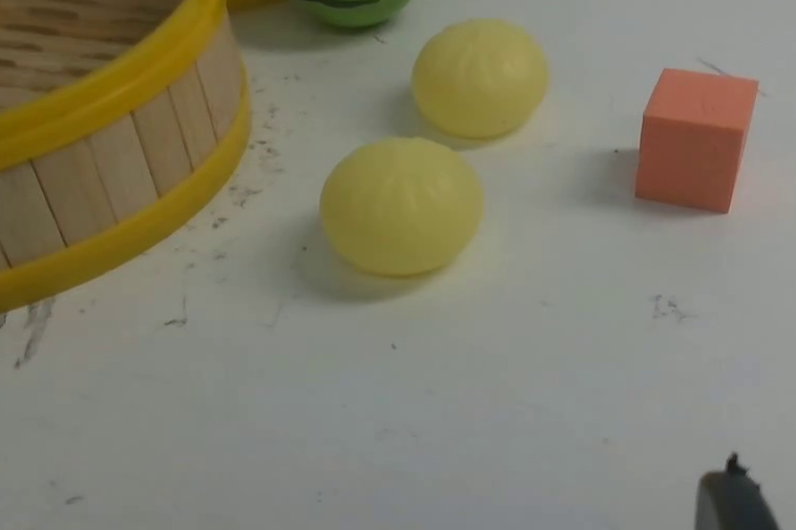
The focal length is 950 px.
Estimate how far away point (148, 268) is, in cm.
33.3
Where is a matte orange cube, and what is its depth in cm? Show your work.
Location: (699, 109)
Edges: (681, 206), (706, 74)
Apparent size = √((706 - 681)² + (206 - 74)²) = 134 px
Real size ≈ 4.7 cm
Distance from the camera = focal length × real size / apparent size = 950 × 4.7 / 134 = 33.3 cm
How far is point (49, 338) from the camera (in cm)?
30.9
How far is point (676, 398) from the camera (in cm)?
28.0
